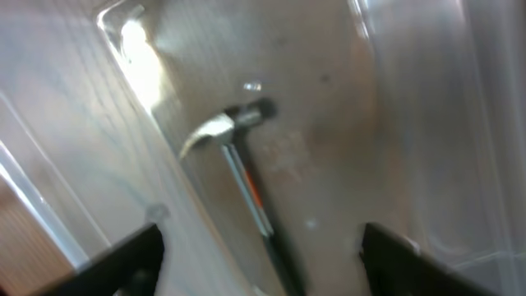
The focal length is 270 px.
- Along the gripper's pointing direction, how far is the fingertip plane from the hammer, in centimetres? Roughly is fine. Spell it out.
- eleven centimetres
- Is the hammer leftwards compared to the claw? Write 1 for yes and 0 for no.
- 1
